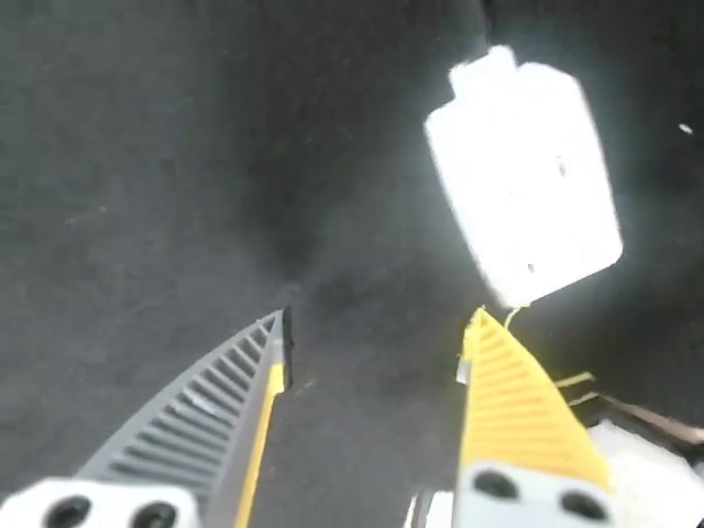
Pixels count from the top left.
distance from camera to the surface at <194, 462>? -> 82 mm
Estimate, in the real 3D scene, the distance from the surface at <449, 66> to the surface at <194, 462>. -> 96 mm
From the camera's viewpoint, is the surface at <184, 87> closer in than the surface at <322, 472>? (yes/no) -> Yes
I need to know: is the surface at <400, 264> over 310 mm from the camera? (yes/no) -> No
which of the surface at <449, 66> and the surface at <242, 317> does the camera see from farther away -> The surface at <242, 317>
